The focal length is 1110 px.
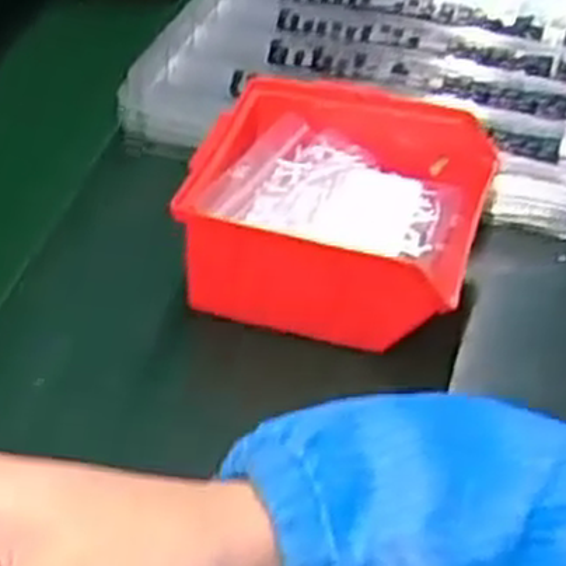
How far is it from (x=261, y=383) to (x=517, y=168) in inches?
7.12

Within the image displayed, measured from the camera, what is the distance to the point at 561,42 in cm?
71.3

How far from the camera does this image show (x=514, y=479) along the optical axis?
1.078ft

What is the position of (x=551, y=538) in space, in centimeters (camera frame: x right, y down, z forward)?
(7.7, 7.4, 32.8)

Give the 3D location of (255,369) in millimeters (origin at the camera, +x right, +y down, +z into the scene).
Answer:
(-14, 42, 540)

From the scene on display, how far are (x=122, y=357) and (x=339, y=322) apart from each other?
0.108m

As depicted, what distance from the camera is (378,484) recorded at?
1.026ft

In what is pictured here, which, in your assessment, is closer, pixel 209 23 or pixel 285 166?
pixel 285 166

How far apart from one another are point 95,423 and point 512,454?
0.237 m

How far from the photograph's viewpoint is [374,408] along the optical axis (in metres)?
0.340

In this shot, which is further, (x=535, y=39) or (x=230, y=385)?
(x=535, y=39)

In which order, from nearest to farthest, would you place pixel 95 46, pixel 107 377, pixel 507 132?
pixel 107 377 < pixel 507 132 < pixel 95 46

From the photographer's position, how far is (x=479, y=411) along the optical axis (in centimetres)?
35.3

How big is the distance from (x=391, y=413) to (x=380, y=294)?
0.167m

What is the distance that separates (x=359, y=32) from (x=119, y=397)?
1.014ft

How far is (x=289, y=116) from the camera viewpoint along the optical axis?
59.0cm

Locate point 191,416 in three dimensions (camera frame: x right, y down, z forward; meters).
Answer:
(-0.044, 0.064, 0.526)

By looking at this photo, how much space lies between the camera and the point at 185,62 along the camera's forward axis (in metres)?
0.668

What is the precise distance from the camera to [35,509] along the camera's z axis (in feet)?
0.906

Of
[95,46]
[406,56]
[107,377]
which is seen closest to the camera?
[107,377]

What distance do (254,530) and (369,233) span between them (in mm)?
275

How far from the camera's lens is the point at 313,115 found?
0.591m

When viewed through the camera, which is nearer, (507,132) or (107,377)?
(107,377)
